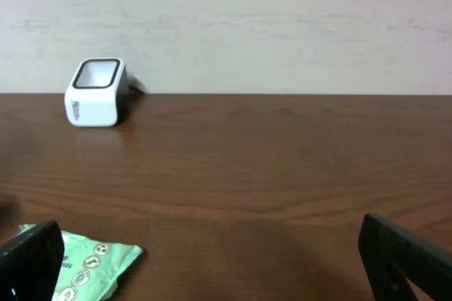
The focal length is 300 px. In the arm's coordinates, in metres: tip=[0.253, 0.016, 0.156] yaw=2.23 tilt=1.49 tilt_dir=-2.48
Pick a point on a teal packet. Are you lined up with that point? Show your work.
Teal packet: at (97, 260)
Where the gripper would land if it went straight down: below the picture
Gap right in the picture ≈ -0.101 m
Gap up in the picture ≈ 0.101 m
Picture right, in the arm's axes = (cos(yaw), sin(yaw)) = (cos(2.23), sin(2.23)) = (-0.612, 0.790)
Picture up, in the arm's axes = (-sin(yaw), cos(yaw)) = (-0.790, -0.612)
Move = gap right × picture right + gap up × picture up = -0.101 × (-0.612, 0.790) + 0.101 × (-0.790, -0.612) = (-0.018, -0.142) m
Goal = tip + move = (0.253, 0.016) + (-0.018, -0.142) = (0.235, -0.126) m
Length of the move = √((-0.018)² + (-0.142)²) = 0.143 m
Lined up (within 0.02 m)? 0.143 ≥ 0.02, so no
